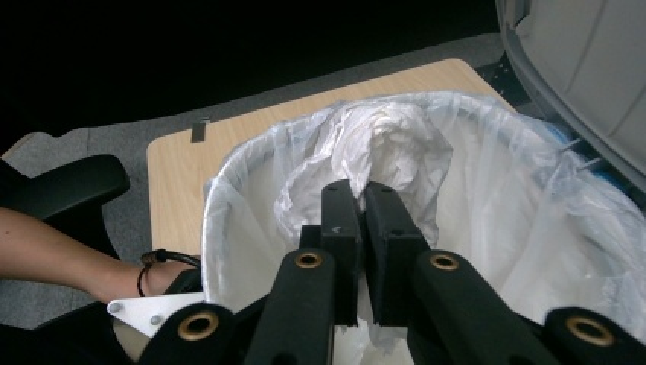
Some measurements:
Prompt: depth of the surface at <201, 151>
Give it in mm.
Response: 525

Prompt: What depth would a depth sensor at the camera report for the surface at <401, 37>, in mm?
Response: 1482

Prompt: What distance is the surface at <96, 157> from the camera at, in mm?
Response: 477

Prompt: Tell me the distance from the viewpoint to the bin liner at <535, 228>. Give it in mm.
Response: 190

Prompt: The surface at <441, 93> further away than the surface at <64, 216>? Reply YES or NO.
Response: NO.

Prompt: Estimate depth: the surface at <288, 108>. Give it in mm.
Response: 574

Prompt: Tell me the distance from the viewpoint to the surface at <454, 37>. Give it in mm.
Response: 1611

